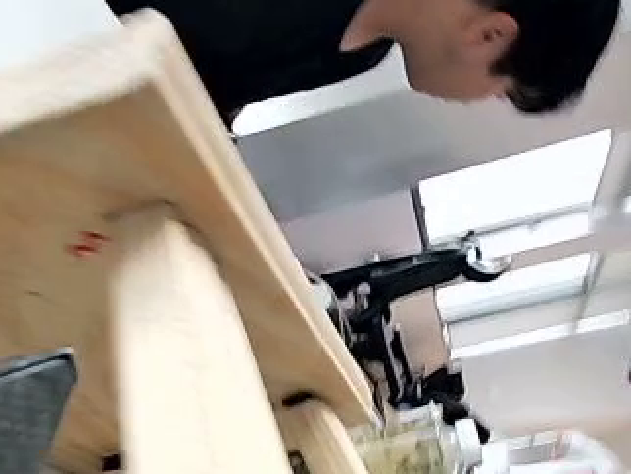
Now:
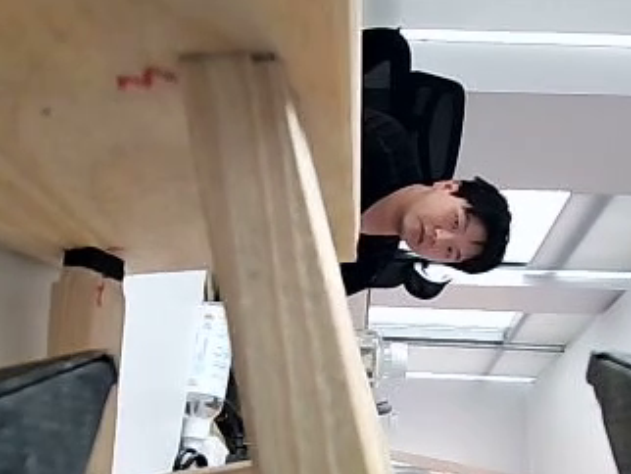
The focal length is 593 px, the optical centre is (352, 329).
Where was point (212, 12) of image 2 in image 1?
moved
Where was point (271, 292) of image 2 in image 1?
moved
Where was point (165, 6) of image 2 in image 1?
moved
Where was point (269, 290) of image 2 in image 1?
moved
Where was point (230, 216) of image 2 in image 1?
moved
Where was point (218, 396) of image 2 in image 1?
out of view
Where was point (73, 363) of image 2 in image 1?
on the gripper
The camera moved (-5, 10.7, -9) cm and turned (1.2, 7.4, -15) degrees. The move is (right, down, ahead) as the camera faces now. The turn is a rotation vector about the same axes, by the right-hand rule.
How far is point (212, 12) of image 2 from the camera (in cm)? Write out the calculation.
Match in image 1: it moved, so can't triangulate
Depth by eye ≈ 8.2 cm
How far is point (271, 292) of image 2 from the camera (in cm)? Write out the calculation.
Match in image 1: it moved, so can't triangulate
Depth by eye ≈ 7.8 cm
